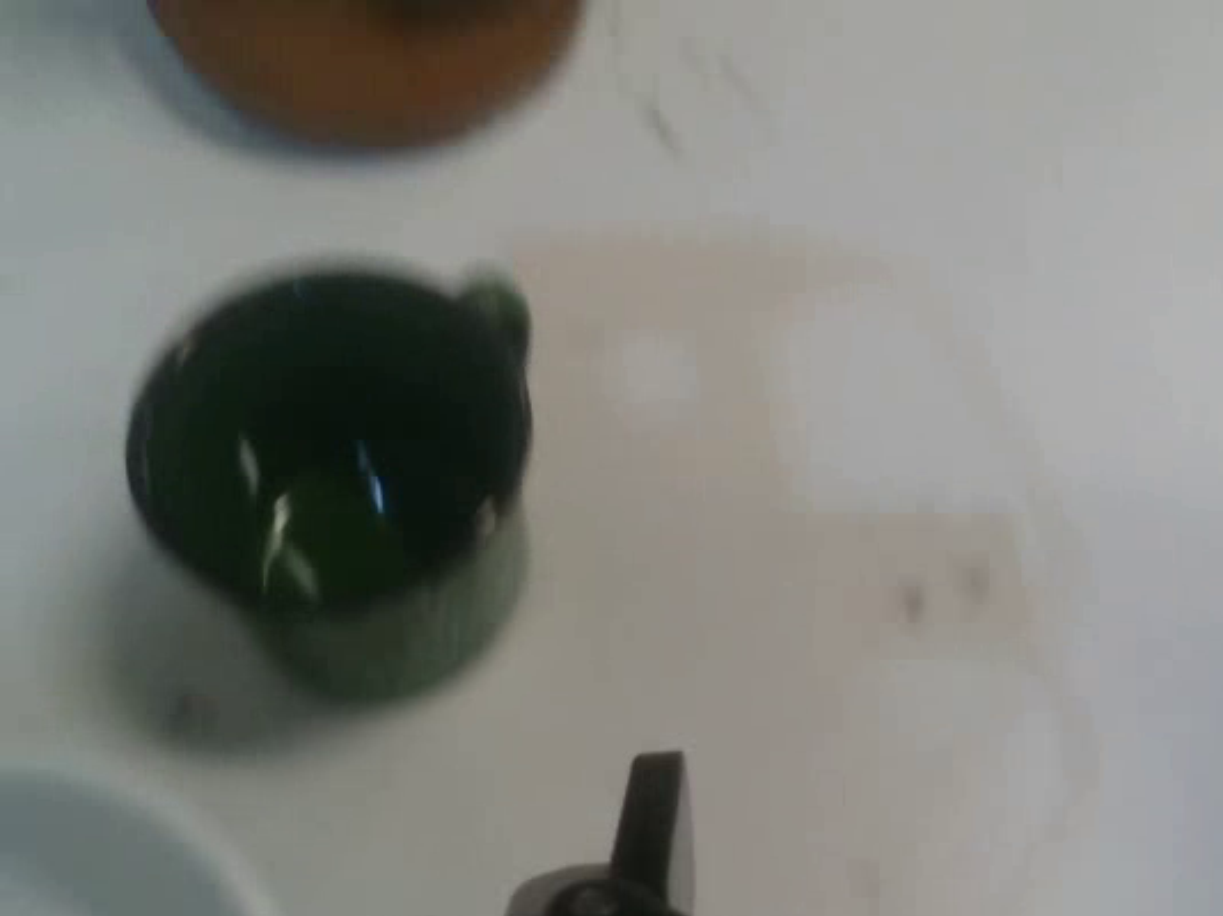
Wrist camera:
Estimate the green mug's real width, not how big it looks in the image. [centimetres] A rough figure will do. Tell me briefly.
That'd be about 9 centimetres.
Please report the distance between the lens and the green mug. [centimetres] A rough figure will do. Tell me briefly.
Close to 37 centimetres.
